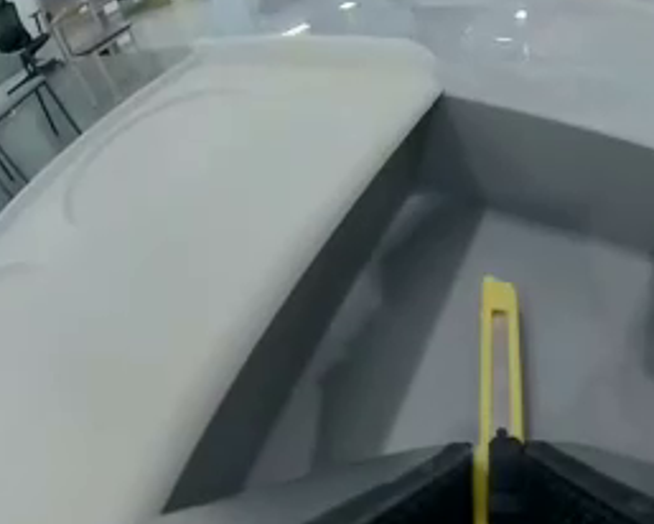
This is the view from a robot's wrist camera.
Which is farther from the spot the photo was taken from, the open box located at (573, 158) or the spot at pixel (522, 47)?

the spot at pixel (522, 47)

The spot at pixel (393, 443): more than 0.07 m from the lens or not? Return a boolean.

true

